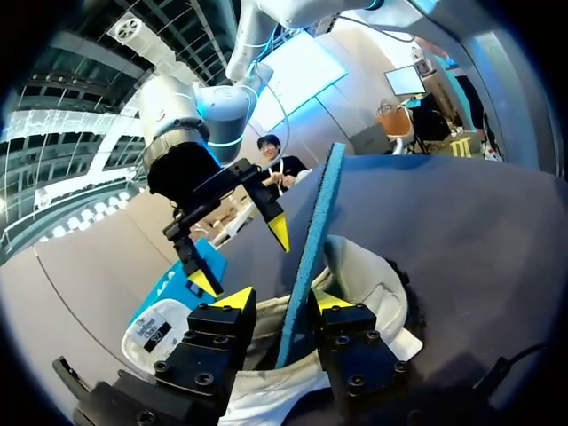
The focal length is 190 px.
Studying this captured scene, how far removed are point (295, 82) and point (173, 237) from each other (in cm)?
186.1

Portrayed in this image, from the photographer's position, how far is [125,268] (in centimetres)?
146.5

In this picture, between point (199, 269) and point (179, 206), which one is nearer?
point (199, 269)

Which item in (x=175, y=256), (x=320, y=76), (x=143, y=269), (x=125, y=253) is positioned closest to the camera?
(x=320, y=76)

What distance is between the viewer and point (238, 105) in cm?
28.2

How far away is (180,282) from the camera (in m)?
0.409

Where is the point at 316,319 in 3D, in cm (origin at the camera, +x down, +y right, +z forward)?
(5.3, 1.8, 8.6)

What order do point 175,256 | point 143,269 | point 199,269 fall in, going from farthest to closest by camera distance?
point 175,256 > point 143,269 > point 199,269

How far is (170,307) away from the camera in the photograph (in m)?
0.130

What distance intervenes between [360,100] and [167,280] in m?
2.421

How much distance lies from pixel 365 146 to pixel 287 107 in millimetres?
849

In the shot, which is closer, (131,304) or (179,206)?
(179,206)

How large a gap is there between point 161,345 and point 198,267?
9.3 centimetres

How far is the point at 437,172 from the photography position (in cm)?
24.5

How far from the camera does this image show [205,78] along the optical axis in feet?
15.217

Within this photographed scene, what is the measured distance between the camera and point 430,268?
0.497 feet

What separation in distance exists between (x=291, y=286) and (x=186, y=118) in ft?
1.012

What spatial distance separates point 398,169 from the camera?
0.356m

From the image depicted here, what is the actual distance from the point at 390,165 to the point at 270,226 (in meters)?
0.376

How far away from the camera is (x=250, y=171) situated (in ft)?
0.631

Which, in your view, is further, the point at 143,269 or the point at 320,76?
the point at 143,269

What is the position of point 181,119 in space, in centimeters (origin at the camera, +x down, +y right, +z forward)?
(-12.4, -12.8, 18.9)

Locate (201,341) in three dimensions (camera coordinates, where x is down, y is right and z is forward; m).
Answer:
(0.054, -0.035, 0.064)
